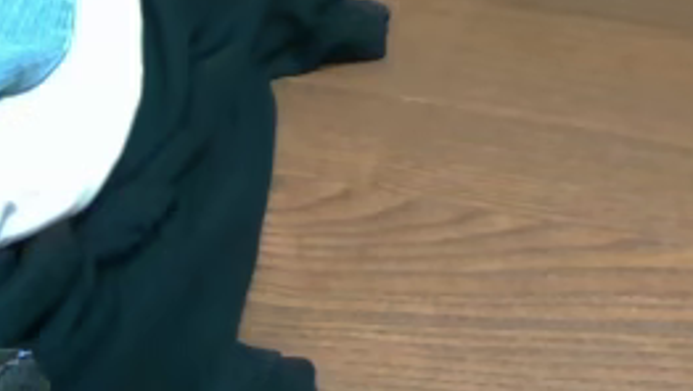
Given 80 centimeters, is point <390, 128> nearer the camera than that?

yes

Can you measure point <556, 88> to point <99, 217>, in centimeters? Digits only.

28.6

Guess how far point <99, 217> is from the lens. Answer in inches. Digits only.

13.2

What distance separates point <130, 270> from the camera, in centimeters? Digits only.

32.3

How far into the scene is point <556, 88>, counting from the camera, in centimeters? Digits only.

50.7

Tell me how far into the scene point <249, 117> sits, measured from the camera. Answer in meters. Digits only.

0.428

